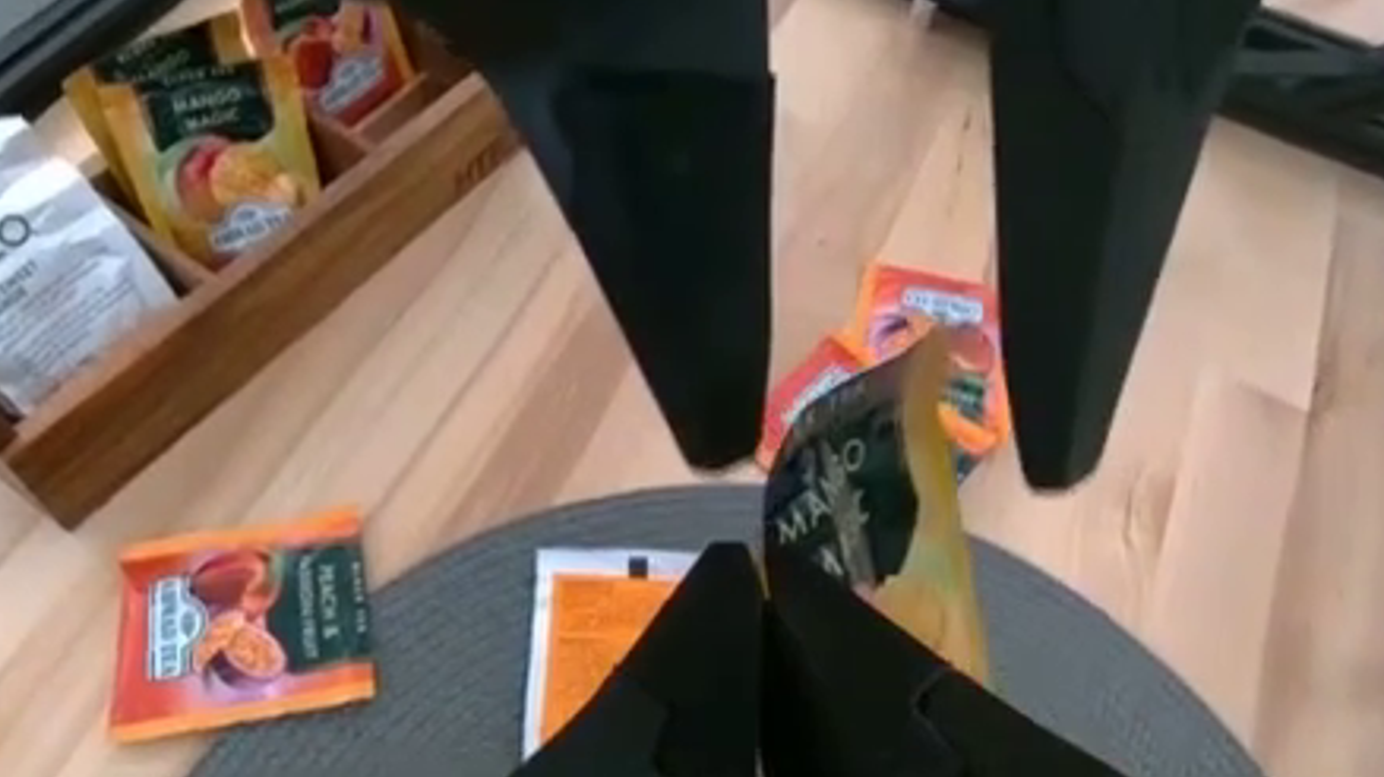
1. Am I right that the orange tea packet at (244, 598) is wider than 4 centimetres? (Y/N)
Y.
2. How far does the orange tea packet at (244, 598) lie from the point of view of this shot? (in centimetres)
32.3
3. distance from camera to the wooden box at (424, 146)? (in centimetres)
38.5
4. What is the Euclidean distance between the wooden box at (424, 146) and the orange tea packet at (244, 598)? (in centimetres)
17.7
